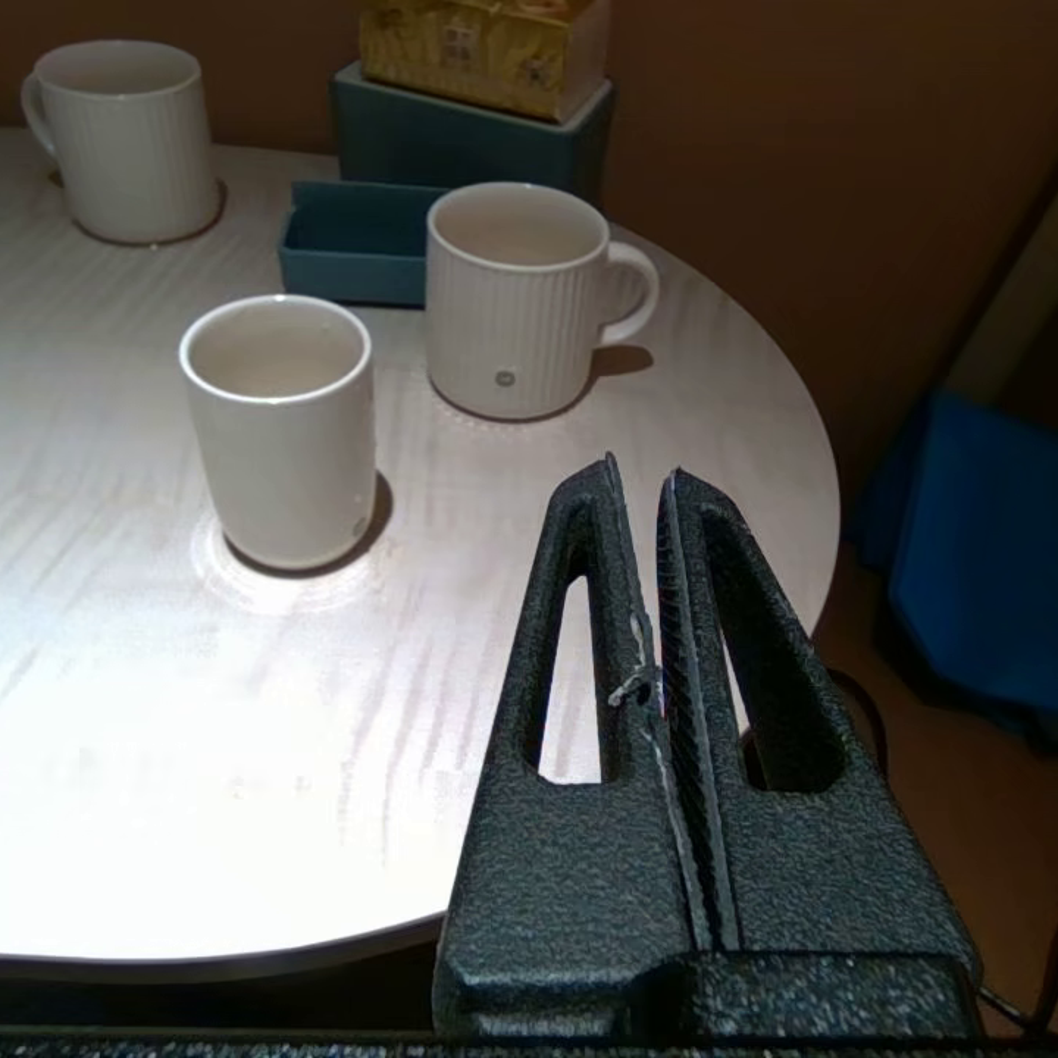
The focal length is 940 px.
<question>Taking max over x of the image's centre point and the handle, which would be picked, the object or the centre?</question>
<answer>the centre</answer>
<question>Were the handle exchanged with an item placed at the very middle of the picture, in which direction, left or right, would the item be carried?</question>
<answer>left</answer>
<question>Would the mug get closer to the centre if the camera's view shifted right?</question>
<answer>no</answer>
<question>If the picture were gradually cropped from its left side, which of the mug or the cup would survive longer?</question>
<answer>the cup</answer>
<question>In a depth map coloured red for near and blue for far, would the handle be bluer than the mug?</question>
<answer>yes</answer>
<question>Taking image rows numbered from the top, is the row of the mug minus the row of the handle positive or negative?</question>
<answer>positive</answer>
